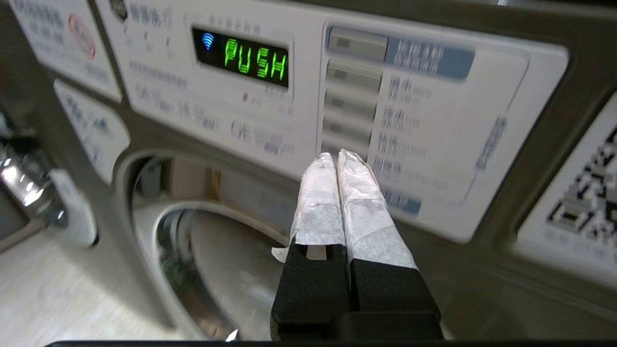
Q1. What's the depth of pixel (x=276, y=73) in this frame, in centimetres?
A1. 18.0 centimetres

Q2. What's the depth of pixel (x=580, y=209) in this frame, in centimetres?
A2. 13.9 centimetres

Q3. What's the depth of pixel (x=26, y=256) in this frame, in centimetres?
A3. 119.5 centimetres

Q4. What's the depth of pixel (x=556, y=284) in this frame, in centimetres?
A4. 16.5 centimetres

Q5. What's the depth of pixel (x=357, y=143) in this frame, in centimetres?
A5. 17.7 centimetres

